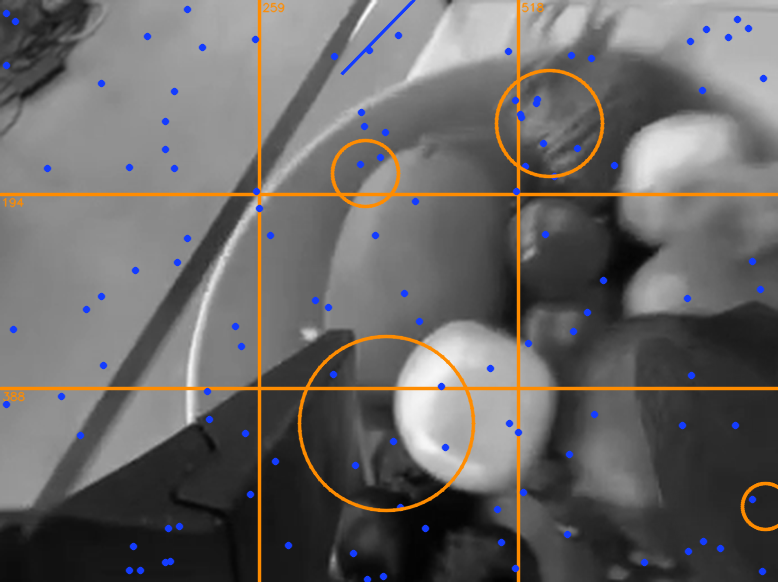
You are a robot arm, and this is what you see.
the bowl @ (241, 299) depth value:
193 millimetres.
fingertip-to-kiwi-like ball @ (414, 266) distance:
67 millimetres.
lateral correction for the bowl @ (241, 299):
Left.
